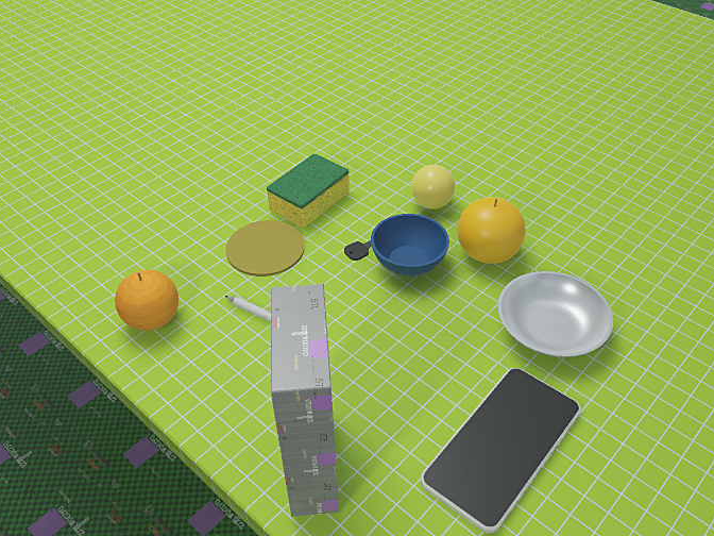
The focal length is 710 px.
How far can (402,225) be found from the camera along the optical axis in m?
0.80

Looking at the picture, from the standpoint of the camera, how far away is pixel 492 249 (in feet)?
2.43

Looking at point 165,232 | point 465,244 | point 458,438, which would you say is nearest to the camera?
point 458,438

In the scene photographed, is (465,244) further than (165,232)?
No

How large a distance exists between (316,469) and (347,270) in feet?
0.95

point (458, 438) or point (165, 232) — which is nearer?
point (458, 438)

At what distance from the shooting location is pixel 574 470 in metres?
0.60

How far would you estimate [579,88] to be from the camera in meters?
1.04

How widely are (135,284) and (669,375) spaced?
20.36 inches

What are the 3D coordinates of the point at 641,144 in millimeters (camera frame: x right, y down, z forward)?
(376, -164, 939)

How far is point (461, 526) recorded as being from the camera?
0.57 metres

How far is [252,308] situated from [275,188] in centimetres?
16.4

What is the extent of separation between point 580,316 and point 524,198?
197 millimetres

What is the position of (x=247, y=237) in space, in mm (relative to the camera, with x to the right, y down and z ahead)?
(-125, -34, 811)

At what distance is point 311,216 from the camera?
0.83 metres

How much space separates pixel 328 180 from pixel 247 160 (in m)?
0.15

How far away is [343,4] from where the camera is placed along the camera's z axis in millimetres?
1241

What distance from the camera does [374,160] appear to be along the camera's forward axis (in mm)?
920

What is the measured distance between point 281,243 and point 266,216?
5.5cm

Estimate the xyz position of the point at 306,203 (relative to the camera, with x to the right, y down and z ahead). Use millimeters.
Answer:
(-57, -73, 806)

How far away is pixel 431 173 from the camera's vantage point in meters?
0.81

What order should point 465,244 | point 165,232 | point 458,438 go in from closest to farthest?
1. point 458,438
2. point 465,244
3. point 165,232
